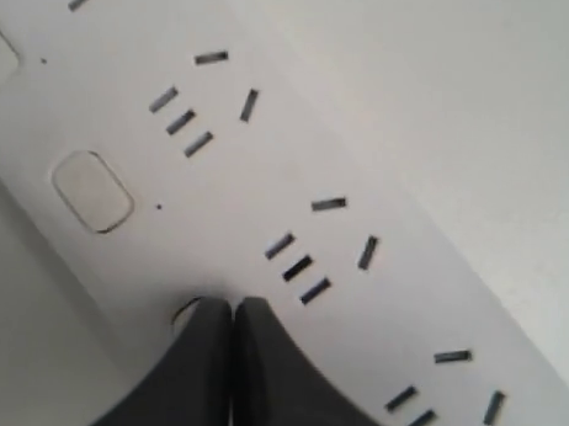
[request] Break down the path from the hand to the strip near (324,180) into its three gripper-frame parts.
[reply] right: 2.0 centimetres, up: 3.2 centimetres, forward: 2.4 centimetres
